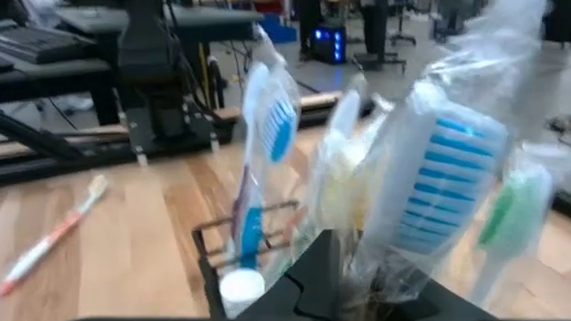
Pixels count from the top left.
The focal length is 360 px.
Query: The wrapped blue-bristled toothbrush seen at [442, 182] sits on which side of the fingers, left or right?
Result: I'd say right.
